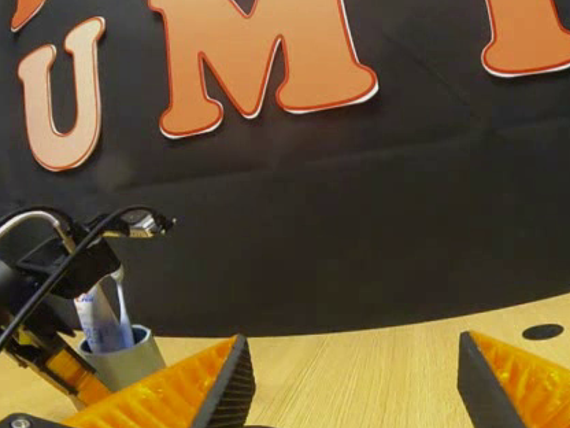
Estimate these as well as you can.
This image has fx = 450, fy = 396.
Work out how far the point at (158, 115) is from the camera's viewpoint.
~0.716 meters
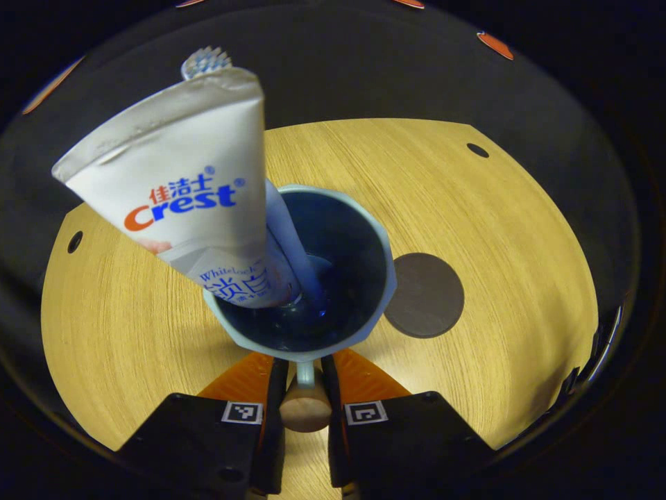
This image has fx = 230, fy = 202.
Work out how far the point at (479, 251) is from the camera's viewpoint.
~0.243 meters
